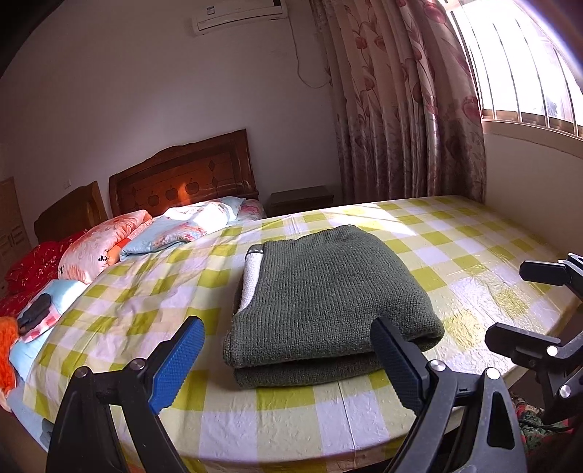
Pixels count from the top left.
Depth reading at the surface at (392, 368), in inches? 3.2
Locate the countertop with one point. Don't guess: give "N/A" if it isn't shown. N/A
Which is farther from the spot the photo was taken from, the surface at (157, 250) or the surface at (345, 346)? surface at (157, 250)
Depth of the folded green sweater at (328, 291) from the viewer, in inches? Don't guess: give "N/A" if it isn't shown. 8.9
